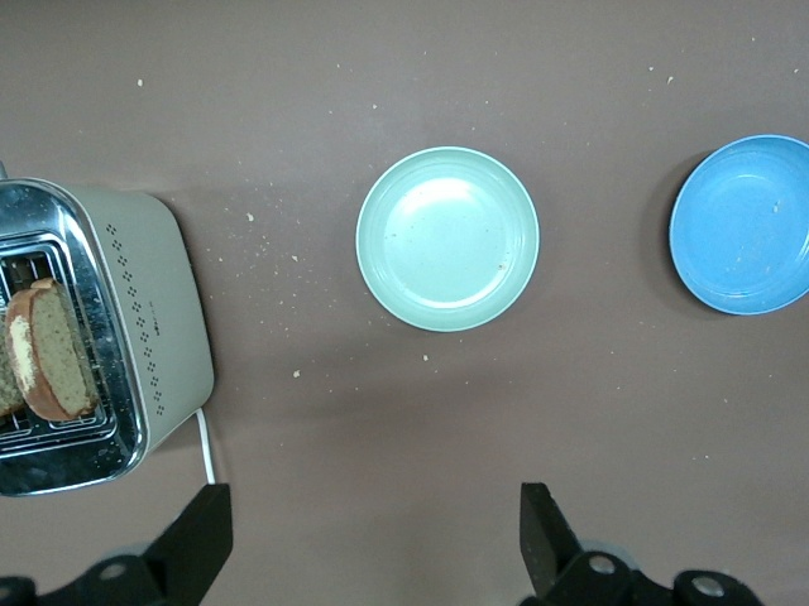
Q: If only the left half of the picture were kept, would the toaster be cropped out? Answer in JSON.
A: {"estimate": "no"}
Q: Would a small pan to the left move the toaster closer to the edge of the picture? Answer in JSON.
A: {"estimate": "no"}
